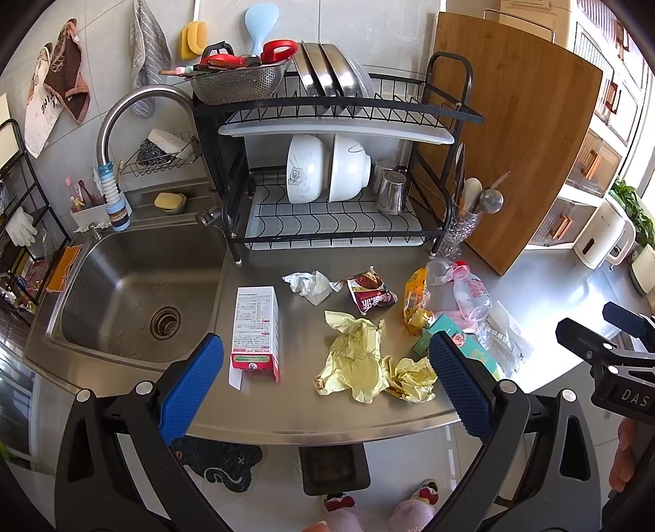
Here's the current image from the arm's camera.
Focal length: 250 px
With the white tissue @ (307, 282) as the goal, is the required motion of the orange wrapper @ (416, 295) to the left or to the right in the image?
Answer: left
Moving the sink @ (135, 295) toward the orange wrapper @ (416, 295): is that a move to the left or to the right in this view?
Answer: right
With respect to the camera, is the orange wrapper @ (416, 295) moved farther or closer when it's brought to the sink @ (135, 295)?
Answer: farther
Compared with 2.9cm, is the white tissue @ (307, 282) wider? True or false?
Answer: true
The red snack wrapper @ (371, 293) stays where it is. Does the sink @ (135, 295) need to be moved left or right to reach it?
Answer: right
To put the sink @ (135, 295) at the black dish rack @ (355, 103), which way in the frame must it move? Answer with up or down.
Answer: up
